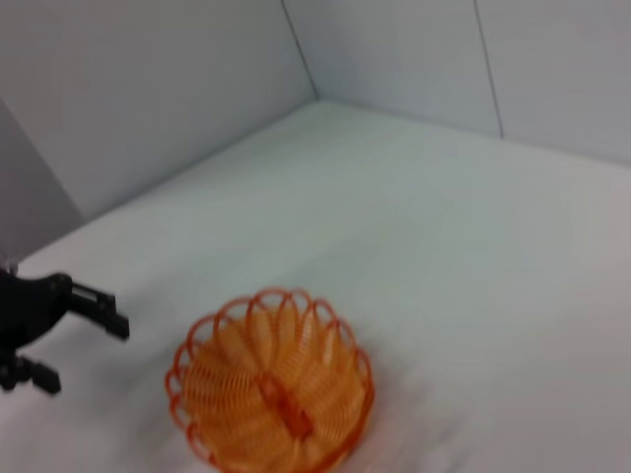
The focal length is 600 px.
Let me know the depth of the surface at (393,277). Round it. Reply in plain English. The distance from the camera to the surface at (393,277) is 48 cm.
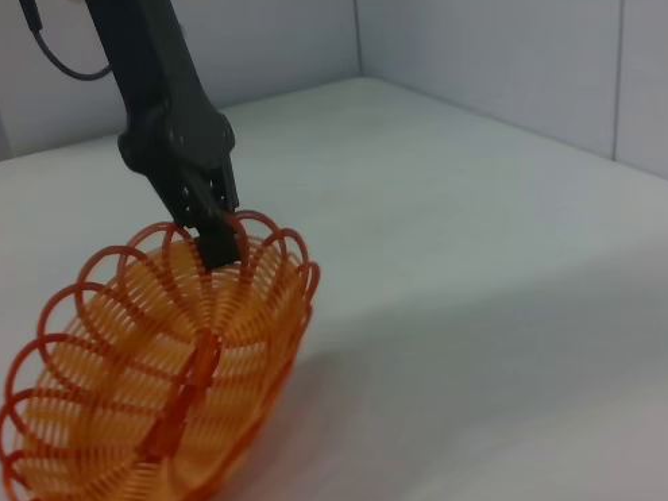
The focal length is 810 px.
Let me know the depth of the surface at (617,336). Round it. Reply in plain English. The distance from the camera to the surface at (617,336) is 41 cm.
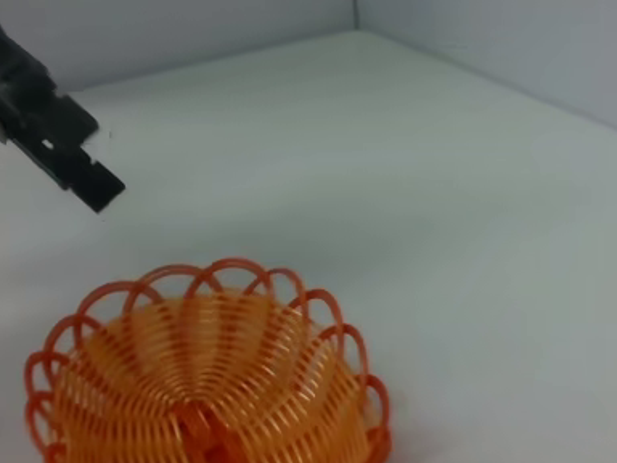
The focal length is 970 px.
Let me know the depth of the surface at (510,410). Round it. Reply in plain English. The distance from the camera to the surface at (510,410) is 39 cm.
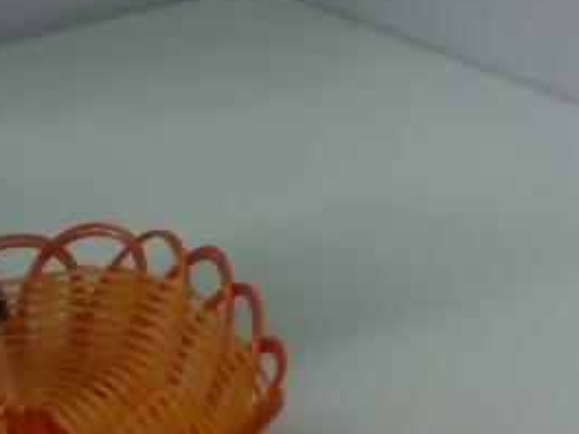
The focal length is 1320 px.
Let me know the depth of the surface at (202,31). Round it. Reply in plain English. The distance from the camera to the surface at (202,31) is 84 cm.
